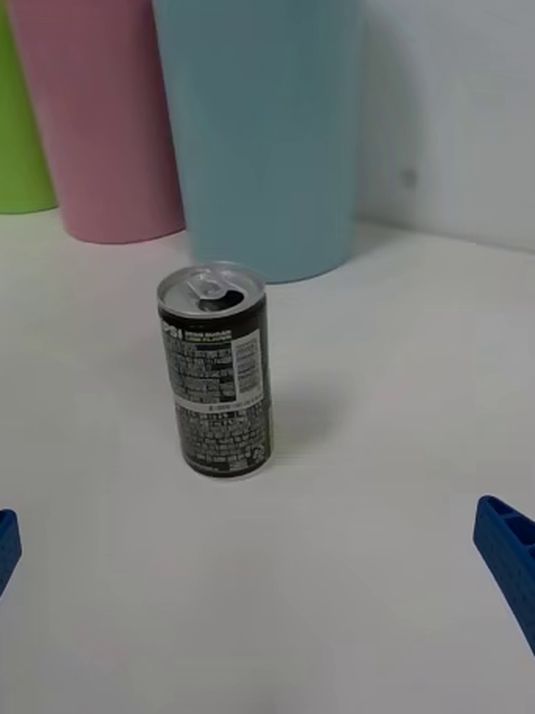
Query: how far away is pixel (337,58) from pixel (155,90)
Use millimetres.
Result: Roughly 175 mm.
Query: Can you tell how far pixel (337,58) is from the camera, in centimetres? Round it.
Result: Roughly 43 cm.
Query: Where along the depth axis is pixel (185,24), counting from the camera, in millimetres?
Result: Roughly 406 mm.
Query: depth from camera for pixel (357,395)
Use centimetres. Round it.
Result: Roughly 38 cm.
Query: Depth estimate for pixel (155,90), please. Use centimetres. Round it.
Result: Roughly 52 cm.
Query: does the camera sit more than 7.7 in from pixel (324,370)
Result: Yes.
